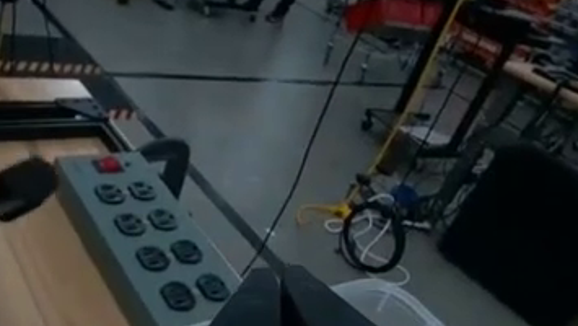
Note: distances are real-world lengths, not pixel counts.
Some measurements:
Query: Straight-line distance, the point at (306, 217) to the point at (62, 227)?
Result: 185.0 cm
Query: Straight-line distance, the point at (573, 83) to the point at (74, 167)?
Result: 233.6 cm
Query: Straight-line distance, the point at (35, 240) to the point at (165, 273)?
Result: 14.7 cm
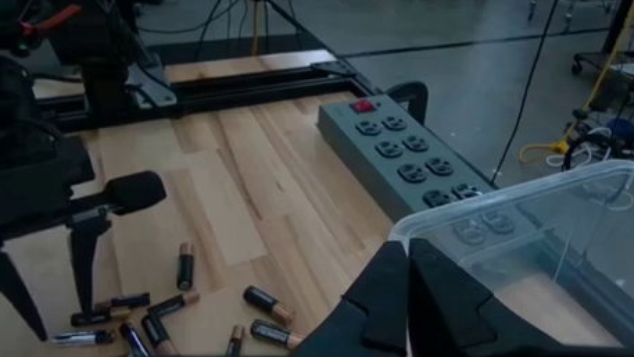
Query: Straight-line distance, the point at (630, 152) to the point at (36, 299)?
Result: 249.9 cm
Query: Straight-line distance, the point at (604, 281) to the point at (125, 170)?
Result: 53.1 cm
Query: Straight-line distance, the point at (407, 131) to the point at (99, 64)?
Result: 40.3 cm
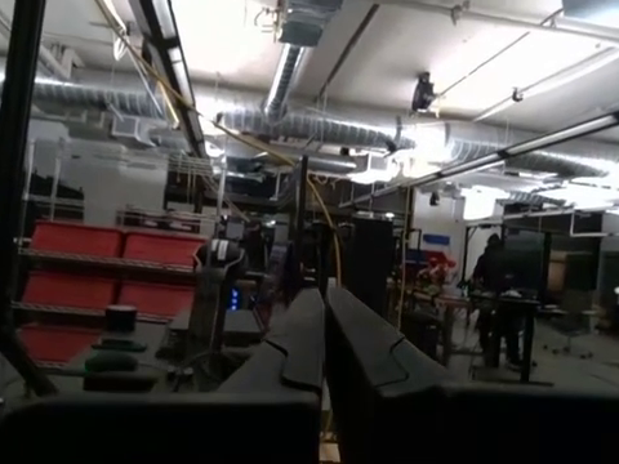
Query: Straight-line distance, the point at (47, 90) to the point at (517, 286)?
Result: 518.8 cm
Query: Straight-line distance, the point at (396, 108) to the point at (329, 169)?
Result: 117.9 cm
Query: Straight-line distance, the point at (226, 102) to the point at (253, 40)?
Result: 92.3 cm
